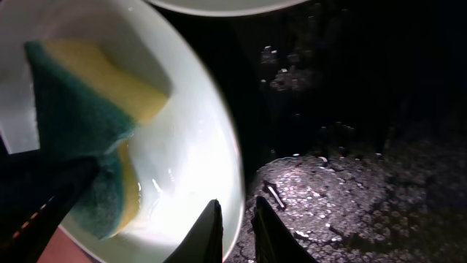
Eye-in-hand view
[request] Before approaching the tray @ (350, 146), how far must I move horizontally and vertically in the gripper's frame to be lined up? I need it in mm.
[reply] 49 mm to the right, 25 mm up
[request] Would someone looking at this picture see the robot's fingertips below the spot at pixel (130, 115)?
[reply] yes
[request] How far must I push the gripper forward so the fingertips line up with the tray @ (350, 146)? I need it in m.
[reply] 0.015 m
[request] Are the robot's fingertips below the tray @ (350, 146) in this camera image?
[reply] yes
